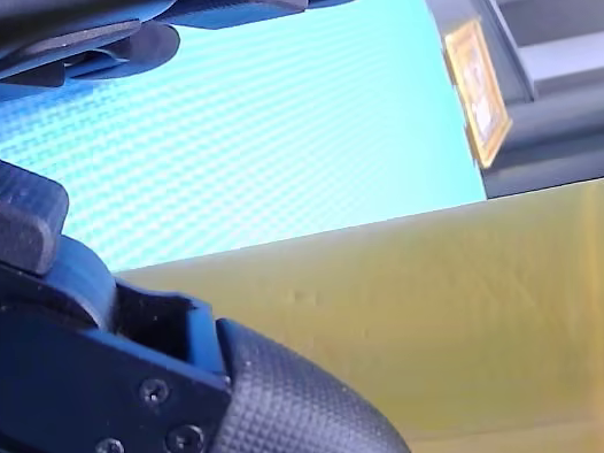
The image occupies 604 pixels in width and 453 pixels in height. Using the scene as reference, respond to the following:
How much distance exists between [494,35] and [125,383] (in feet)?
7.872

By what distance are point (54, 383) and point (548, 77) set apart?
268.5 centimetres

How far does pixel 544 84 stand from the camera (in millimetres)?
2537

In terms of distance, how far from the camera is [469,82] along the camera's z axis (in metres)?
1.753

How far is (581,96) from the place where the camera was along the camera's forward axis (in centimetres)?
239.1

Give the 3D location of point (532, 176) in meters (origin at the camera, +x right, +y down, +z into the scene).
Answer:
(0.525, -0.116, 1.692)

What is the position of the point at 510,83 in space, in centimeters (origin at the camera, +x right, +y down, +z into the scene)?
(69.7, -47.7, 245.4)

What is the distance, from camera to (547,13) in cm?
256.6

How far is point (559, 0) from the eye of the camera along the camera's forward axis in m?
2.517

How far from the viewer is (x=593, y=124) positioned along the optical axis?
2.326 meters

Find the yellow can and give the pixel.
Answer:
(440, 294)

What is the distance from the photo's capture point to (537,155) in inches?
96.02

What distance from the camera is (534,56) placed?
2.625m

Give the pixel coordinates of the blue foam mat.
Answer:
(279, 110)

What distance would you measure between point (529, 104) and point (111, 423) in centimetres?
253.7
